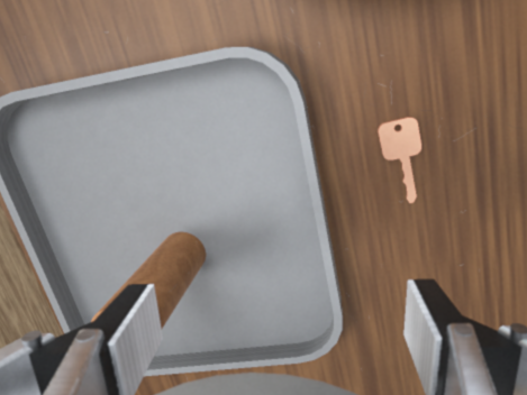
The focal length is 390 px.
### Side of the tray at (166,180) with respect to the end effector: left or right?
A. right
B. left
B.

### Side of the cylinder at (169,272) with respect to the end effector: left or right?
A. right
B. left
B.

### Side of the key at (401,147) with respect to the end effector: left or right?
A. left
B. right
B.

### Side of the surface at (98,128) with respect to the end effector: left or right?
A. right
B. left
B.

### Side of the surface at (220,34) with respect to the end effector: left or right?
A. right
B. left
B.

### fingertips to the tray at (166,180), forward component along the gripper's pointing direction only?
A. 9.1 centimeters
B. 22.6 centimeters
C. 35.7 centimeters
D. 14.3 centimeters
A.

